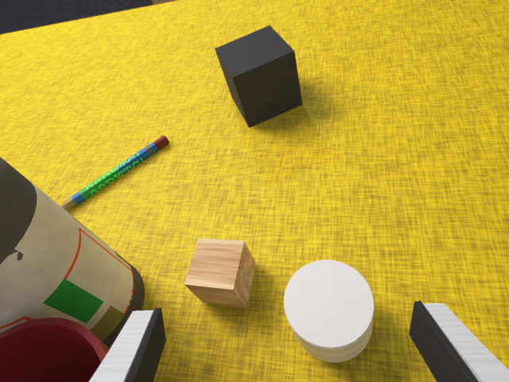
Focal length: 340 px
fingertip-to-cube at (x=221, y=272) lateral offset ... left 30mm
Own-frame vertical fingertip shift toward the cube at (x=261, y=75) ... up
pre-approach fingertip alignment for the point at (x=223, y=100) ... left 40mm, then up 48mm
sideways and up-down fingertip shift to the point at (x=467, y=70) ... right 173mm, then up 77mm
fingertips → the cylinder ... 59mm
